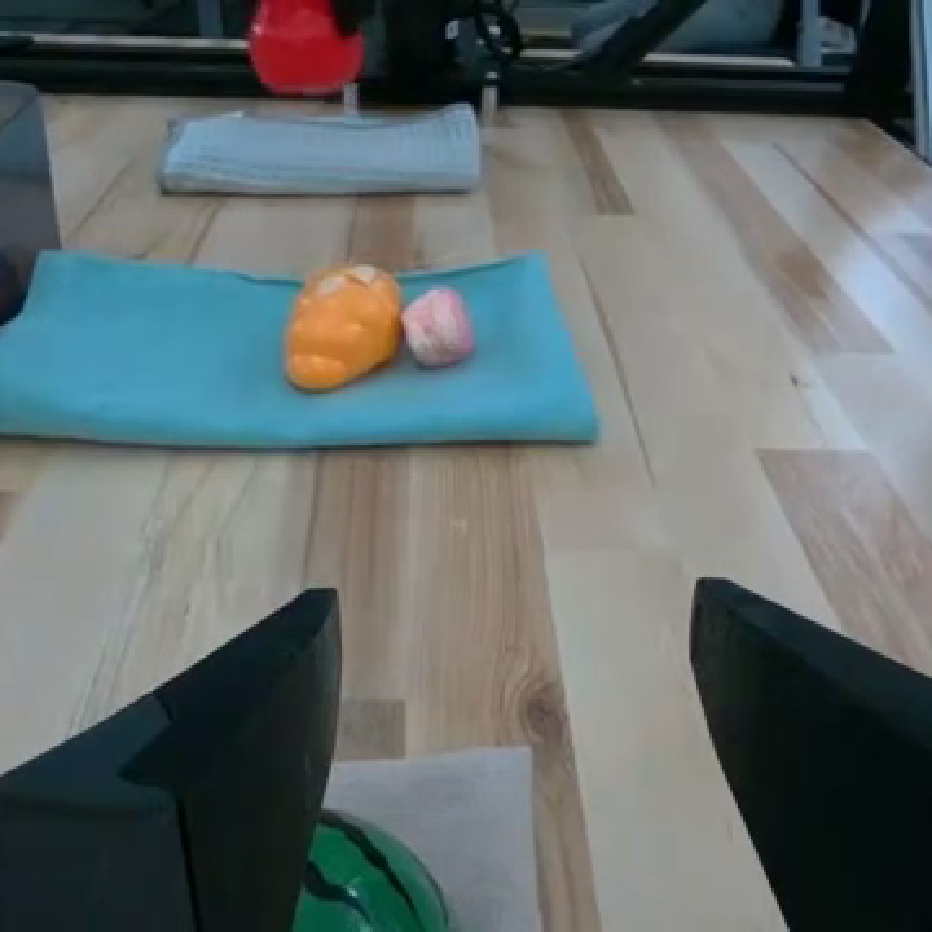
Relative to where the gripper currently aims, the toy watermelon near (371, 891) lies 0.8 inches left and 1.7 inches down.
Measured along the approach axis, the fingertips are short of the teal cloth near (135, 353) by 9.2 inches.
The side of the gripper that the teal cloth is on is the left.
